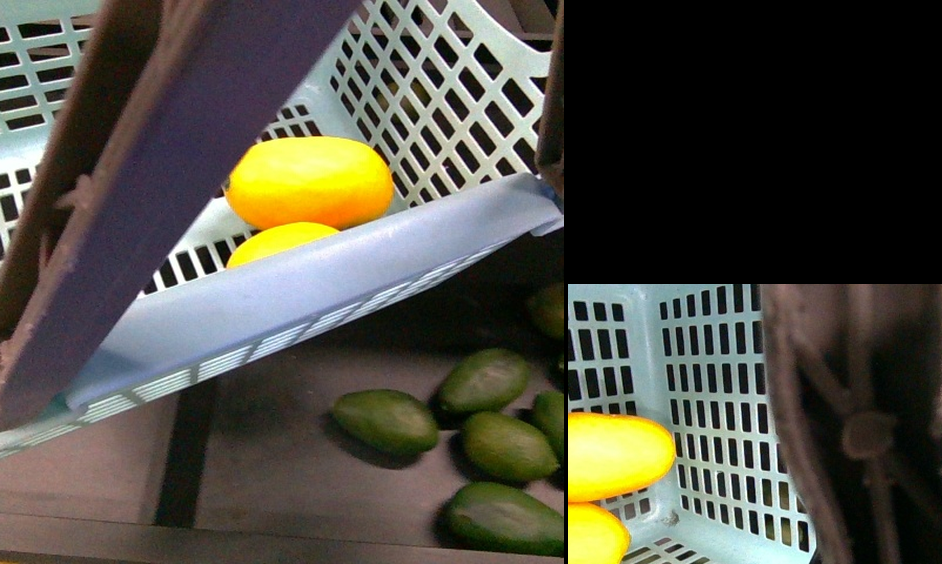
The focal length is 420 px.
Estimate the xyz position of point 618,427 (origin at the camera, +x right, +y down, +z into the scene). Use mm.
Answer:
(-86, 3, 278)

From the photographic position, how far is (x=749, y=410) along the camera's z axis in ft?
0.948

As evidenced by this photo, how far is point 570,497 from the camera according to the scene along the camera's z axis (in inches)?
10.48

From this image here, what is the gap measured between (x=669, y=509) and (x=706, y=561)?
6.8 centimetres

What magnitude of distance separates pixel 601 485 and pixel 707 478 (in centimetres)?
8.8

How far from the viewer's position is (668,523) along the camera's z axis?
359 millimetres

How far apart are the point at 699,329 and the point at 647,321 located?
56 millimetres

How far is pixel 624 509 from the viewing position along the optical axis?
0.347 meters

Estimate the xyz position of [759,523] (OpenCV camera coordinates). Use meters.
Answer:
(0.003, 0.074, 0.307)

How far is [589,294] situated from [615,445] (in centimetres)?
11.3

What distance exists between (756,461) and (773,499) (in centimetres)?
2.9

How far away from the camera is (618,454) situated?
0.274 metres

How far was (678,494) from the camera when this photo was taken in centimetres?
36.0

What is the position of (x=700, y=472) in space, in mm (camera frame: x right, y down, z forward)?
(-43, 39, 337)

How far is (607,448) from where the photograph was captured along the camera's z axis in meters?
0.269

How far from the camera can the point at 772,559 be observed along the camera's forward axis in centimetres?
29.9

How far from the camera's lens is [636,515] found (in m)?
0.354

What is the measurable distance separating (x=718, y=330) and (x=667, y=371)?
6.5 cm
